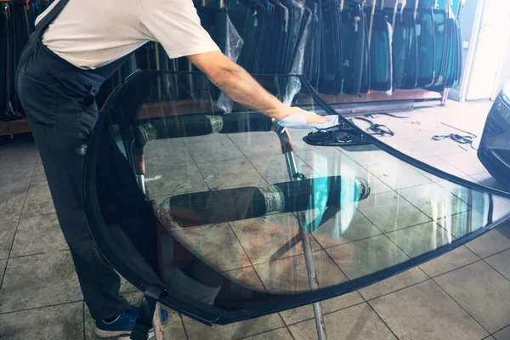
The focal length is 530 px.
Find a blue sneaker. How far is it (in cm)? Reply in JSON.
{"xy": [121, 324], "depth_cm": 192.9}
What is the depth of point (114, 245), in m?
1.112
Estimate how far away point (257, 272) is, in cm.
115.4
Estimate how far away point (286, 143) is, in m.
1.615
